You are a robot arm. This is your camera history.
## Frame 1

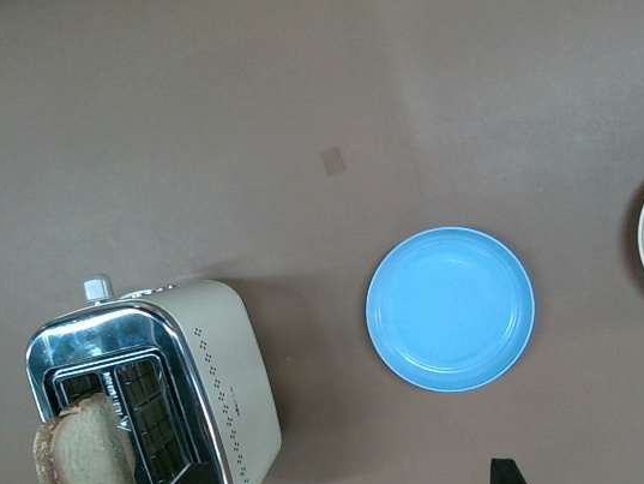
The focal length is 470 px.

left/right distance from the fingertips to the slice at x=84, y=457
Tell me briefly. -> Maybe 25.0 centimetres left.
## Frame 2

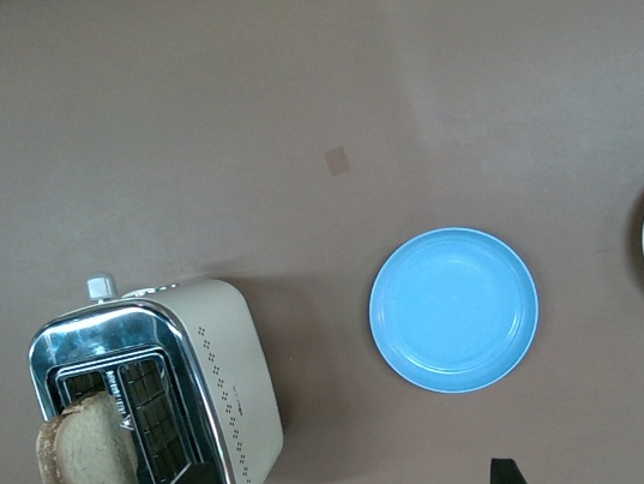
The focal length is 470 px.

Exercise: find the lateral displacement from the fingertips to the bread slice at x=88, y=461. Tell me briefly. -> 24.5 centimetres left.
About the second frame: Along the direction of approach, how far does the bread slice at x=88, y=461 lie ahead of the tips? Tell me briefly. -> Estimated 22.2 centimetres.
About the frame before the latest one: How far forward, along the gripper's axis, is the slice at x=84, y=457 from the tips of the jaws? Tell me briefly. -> Close to 22.5 centimetres.
